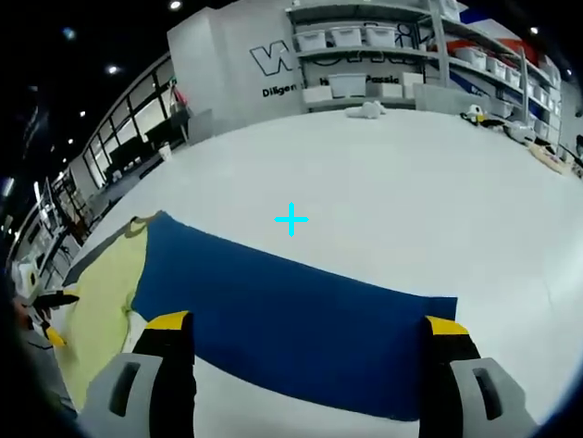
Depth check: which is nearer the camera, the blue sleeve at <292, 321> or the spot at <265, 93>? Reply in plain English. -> The blue sleeve at <292, 321> is in front.
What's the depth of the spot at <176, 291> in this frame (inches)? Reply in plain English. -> It's about 6.9 inches away.
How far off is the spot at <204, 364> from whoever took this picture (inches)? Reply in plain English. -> That's 4.4 inches.
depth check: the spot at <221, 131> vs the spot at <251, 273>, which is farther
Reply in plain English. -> The spot at <221, 131> is deeper.
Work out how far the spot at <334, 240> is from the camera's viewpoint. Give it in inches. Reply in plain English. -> The camera is 7.3 inches from the spot at <334, 240>.
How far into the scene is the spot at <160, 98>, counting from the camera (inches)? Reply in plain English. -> The depth is 104.6 inches.
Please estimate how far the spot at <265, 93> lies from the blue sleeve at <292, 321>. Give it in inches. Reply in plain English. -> roughly 106.3 inches
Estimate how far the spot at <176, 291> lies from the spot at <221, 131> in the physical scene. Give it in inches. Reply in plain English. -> Looks like 103.6 inches.
